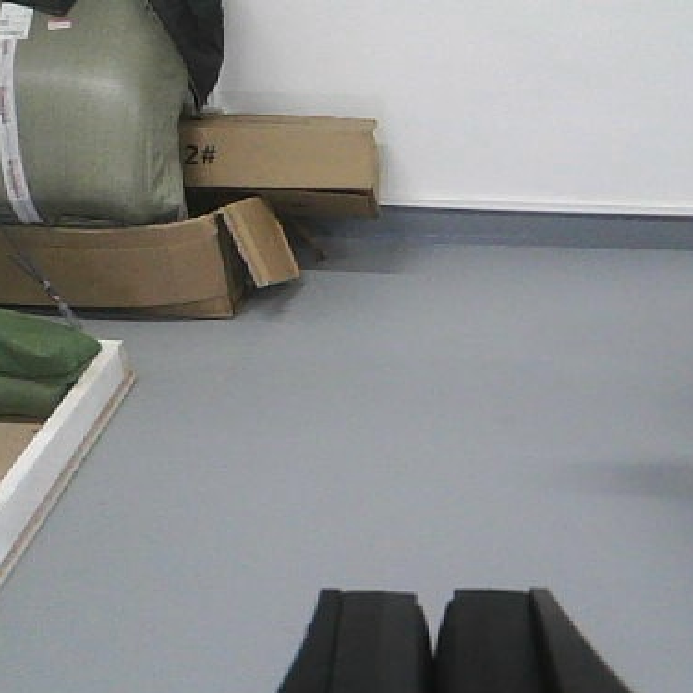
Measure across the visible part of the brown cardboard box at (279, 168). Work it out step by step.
Real size ≈ 24.1 cm
Edge pixels: (278, 213), (281, 117)
Apparent size = √((281 − 278)² + (213 − 117)²) = 96 px
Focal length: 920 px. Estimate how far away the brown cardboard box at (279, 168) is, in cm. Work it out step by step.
Depth = focal length × real size / apparent size = 920 × 24.1 / 96 = 231.0 cm
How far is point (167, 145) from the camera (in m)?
2.124
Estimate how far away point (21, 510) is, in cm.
151.5
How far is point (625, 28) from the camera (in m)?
2.360
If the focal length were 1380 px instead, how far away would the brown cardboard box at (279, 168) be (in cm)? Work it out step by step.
Depth = focal length × real size / apparent size = 1380 × 24.1 / 96 = 346.4 cm
